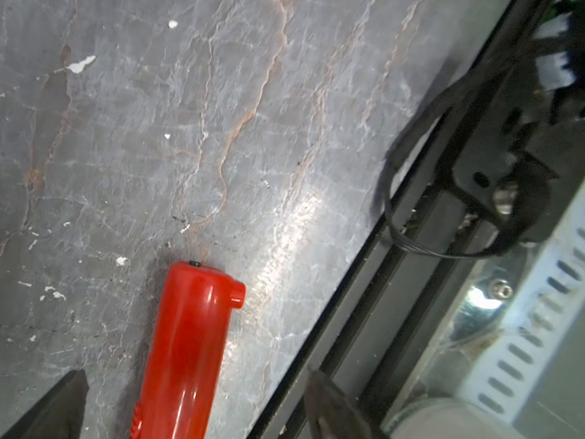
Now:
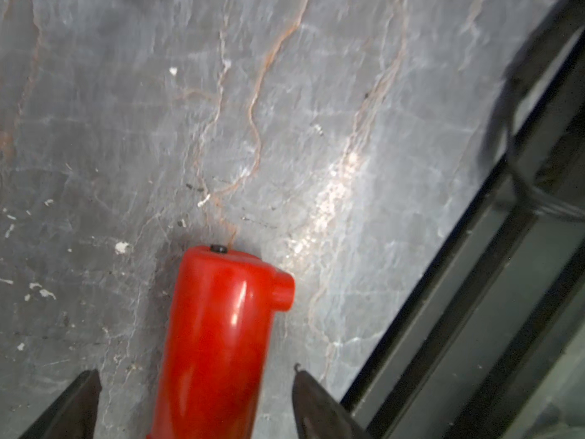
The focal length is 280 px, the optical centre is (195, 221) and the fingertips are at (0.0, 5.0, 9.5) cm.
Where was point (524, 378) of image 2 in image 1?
[404, 363]
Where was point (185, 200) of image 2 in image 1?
[171, 228]
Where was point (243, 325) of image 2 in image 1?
[209, 321]
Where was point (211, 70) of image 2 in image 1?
[194, 138]
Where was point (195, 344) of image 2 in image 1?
[174, 337]
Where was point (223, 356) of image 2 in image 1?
[195, 346]
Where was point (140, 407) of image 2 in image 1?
[128, 388]
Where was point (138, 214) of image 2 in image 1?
[135, 236]
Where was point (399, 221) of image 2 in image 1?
[320, 250]
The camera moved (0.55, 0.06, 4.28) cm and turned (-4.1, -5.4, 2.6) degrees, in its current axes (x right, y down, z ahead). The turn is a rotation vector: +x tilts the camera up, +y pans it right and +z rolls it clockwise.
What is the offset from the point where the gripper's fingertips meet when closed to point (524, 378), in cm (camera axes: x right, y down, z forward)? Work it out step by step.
Same point in image 1: (404, 363)
Lens distortion: small
Without the rotation = (404, 363) rotated by (4.1, 5.4, -2.6) degrees = (447, 338)
Disparity in x = 447 − 524 = -77 px
Pixels from centre = 447 − 195 = 252 px
Depth = (focal length × move right − pixels from centre × move ahead) ÷ disparity = (280 × 0.55 − 252 × 4.28) ÷ (-77) = (154 − 1078.56) ÷ (-77) = -924.56 ÷ (-77) = 12.0 cm
Right of the camera ≈ 14.2 cm
Down from the camera ≈ 6.3 cm
Offset = (right, down, depth) − fingertips = (14.2, 6.3, 12.0) − (0.0, 5.0, 9.5) = (14.2, 1.3, 2.5) cm
Is that point where the fingertips would close? no
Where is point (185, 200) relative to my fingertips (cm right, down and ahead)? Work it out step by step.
Same point in image 1: (171, 228)
Lens distortion: small
Without the rotation = (171, 228) rotated by (4.1, 5.4, -2.6) degrees = (197, 208)
Disparity in x = 197 − 185 = 12 px
Pixels from centre = 197 − 195 = 2 px
Depth = (focal length × move right − pixels from centre × move ahead) ÷ disparity = (280 × 0.55 − 2 × 4.28) ÷ 12 = (154 − 8.56) ÷ 12 = 145.44 ÷ 12 = 12.1 cm
Right of the camera = (x − centre x) × depth ÷ focal length = (185 − 195) × 12.1 ÷ 280 = -0.4 cm
Down from the camera = (y − centre y) × depth ÷ focal length = (200 − 221) × 12.1 ÷ 280 = -0.9 cm
Offset = (right, down, depth) − fingertips = (-0.4, -0.9, 12.1) − (0.0, 5.0, 9.5) = (-0.4, -5.9, 2.6) cm
Is that point where the fingertips would close? no
